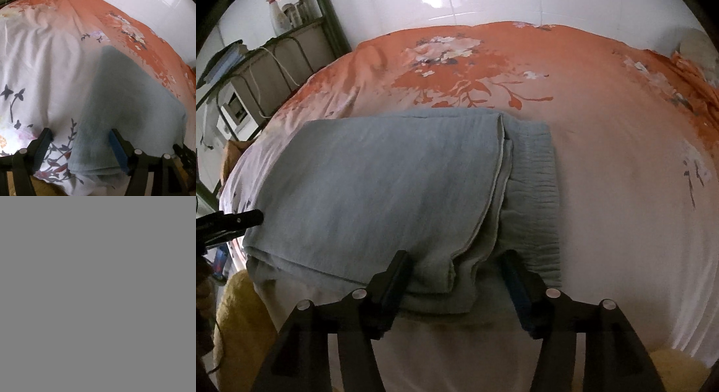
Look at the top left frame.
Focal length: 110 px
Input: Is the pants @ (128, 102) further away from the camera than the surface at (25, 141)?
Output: yes
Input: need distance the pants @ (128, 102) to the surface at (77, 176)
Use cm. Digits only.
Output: 11.9
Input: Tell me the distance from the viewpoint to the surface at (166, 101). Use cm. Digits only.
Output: 21.3
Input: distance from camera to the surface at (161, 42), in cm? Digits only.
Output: 54.8
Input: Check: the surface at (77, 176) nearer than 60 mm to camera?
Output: no
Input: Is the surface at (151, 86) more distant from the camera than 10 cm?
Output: yes
